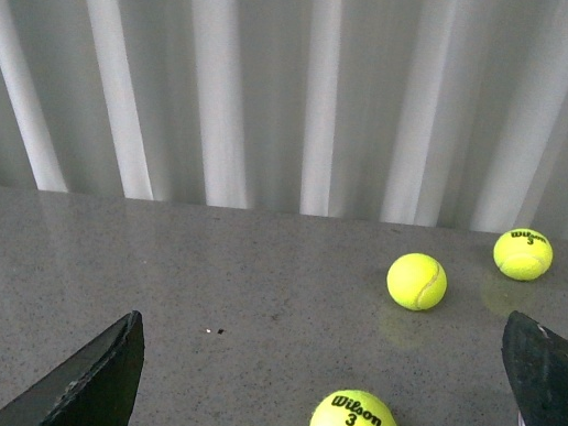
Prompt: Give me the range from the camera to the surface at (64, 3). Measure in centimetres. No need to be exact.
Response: Roughly 62 cm.

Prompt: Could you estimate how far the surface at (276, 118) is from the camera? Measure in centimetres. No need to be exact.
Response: Roughly 67 cm.

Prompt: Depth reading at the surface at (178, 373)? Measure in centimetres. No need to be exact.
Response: Looks like 43 cm.

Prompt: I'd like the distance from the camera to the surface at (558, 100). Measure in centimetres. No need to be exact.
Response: I'd say 58 cm.

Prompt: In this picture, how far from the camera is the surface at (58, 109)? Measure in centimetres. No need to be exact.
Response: Looks like 71 cm.

